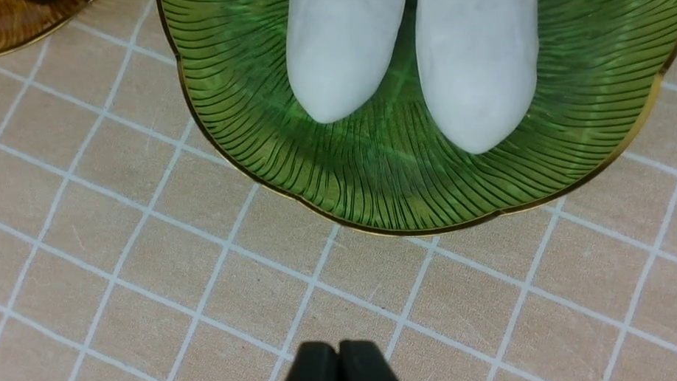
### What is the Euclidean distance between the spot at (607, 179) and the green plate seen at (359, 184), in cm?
It's about 12.4 centimeters.

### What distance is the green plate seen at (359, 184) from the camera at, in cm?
I'd estimate 34.4 centimeters.

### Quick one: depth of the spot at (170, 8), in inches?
13.6 inches from the camera.

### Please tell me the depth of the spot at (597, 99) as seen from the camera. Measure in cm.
33.9 centimeters or so.

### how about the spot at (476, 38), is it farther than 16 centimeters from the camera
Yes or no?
yes

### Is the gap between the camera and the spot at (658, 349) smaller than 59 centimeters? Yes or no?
yes

